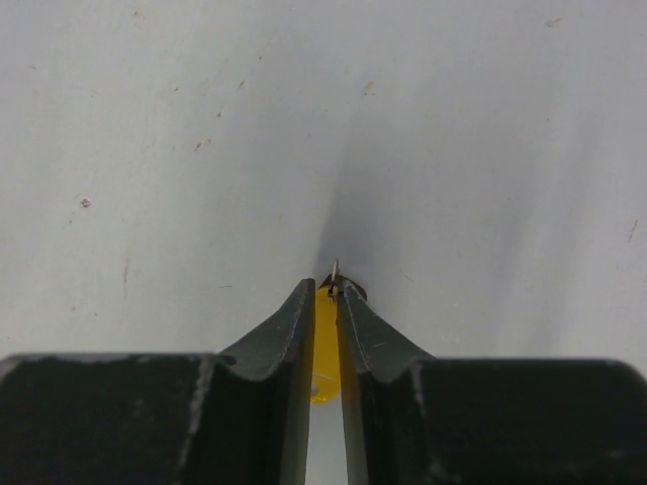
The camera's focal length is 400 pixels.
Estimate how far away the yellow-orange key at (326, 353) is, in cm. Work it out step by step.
True span ≈ 4.4 cm
Edges: (325, 402), (329, 299)
Apparent span = √((329 - 325)² + (402 - 299)²) = 103 px
Distance = focal length · true span / apparent span = 400 · 4.4 / 103 = 17.1 cm
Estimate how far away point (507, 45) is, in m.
0.168
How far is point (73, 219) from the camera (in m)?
0.180
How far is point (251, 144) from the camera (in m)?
0.176
